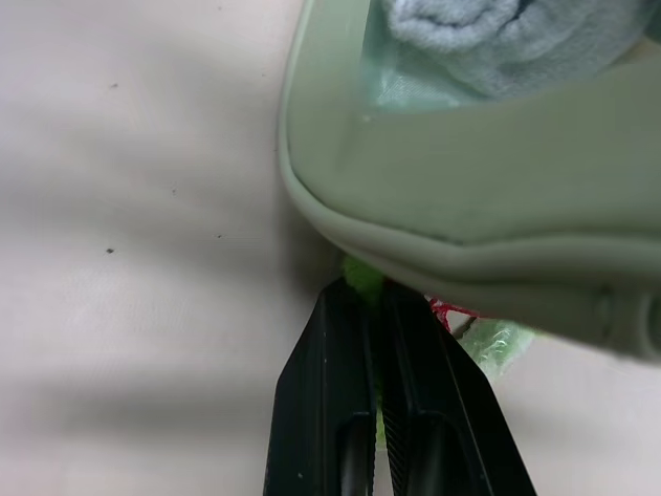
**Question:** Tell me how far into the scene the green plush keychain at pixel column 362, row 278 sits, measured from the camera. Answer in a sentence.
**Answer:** The camera sees the green plush keychain at pixel column 362, row 278 at a depth of 7.8 centimetres.

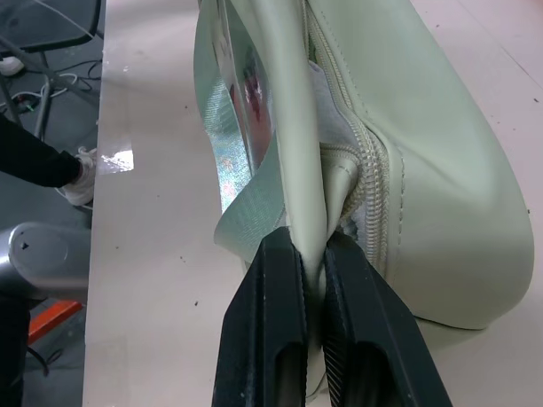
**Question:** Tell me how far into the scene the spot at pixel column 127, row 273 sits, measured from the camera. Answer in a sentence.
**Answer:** The camera sees the spot at pixel column 127, row 273 at a depth of 23.8 centimetres.

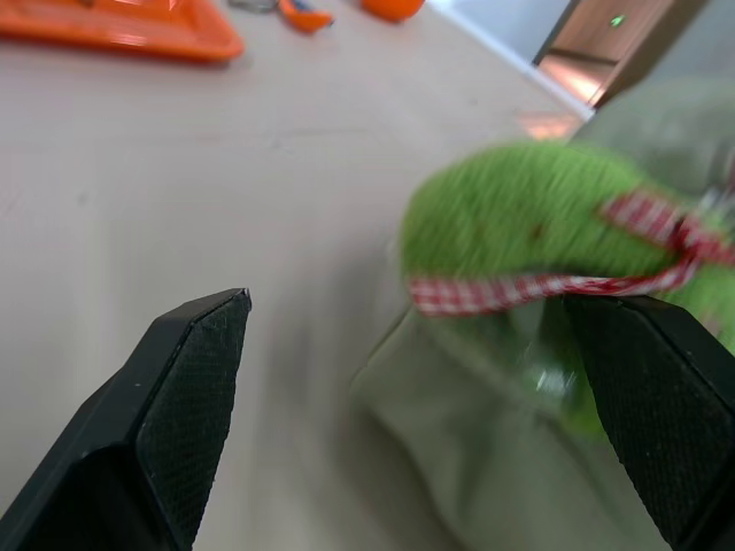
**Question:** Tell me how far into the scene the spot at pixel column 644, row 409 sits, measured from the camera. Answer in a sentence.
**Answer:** The camera sees the spot at pixel column 644, row 409 at a depth of 7.3 centimetres.

